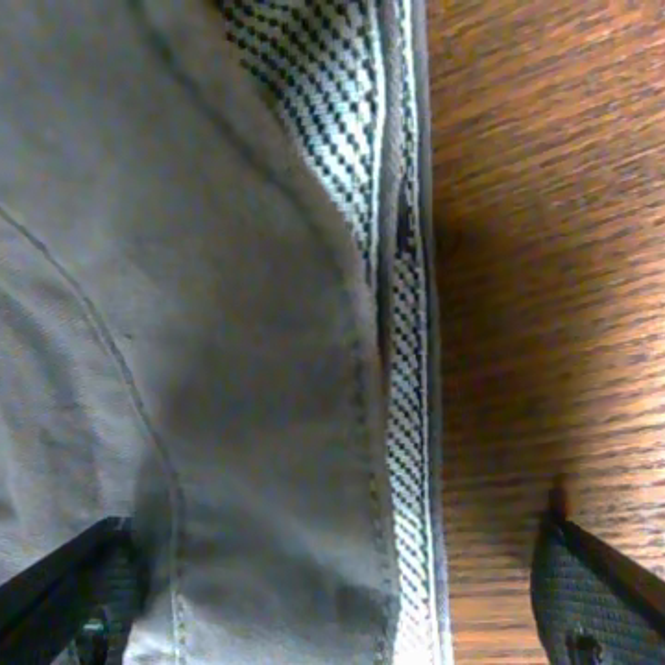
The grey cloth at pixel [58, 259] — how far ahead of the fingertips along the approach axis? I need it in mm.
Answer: I'd say 24 mm.
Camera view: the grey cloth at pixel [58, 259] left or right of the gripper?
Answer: The answer is left.
